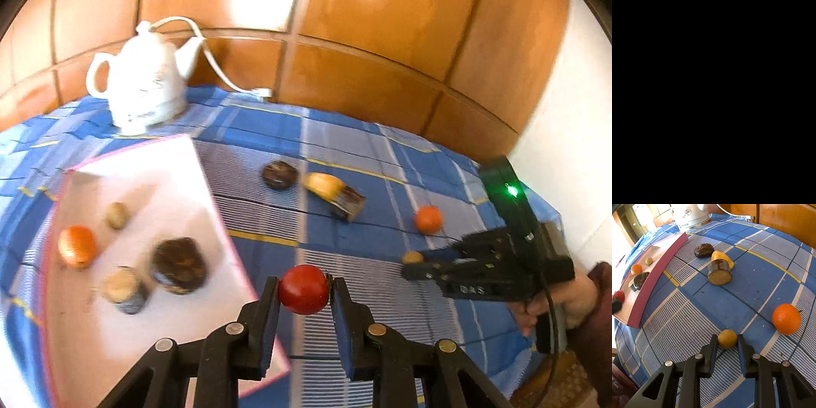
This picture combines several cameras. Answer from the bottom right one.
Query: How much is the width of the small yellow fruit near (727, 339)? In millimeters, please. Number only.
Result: 23
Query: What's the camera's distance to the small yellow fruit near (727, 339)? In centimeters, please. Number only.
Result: 10.7
